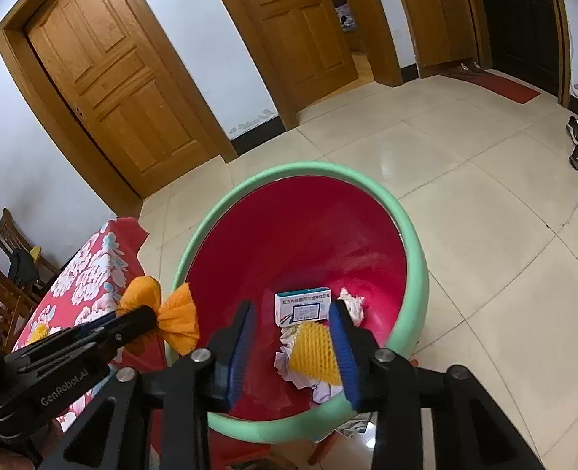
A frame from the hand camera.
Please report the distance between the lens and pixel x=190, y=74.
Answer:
Approximately 47 inches
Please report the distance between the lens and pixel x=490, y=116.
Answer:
Approximately 40 inches
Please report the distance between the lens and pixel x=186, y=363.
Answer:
Approximately 3 inches
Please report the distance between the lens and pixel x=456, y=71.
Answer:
Approximately 57 inches
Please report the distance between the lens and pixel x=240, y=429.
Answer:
Approximately 5 inches
